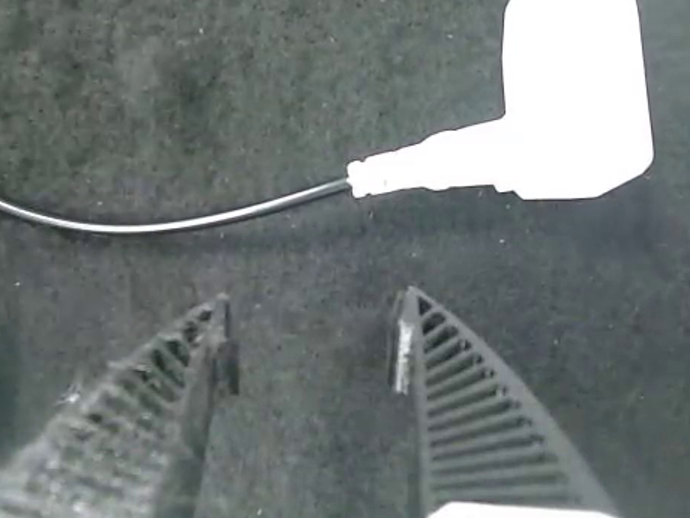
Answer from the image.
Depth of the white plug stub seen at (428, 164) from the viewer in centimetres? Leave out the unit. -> 14.5
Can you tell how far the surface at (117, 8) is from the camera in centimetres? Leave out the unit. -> 16.1
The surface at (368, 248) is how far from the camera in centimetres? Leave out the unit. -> 15.8
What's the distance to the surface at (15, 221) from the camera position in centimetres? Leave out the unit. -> 15.7
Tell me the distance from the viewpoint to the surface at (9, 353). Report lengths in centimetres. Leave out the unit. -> 15.5
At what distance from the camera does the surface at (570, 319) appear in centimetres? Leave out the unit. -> 15.8
